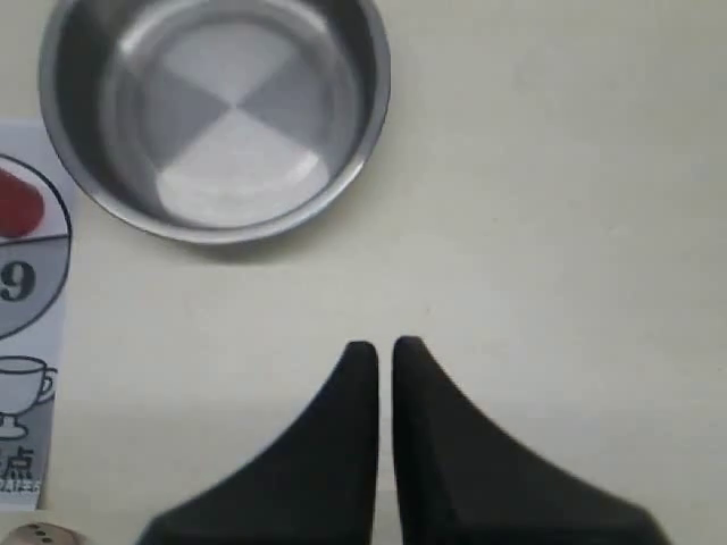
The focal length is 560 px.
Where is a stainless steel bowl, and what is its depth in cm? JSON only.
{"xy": [215, 103], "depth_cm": 33.7}
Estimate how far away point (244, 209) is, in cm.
32.6
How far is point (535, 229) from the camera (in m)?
0.33
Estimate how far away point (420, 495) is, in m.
0.07
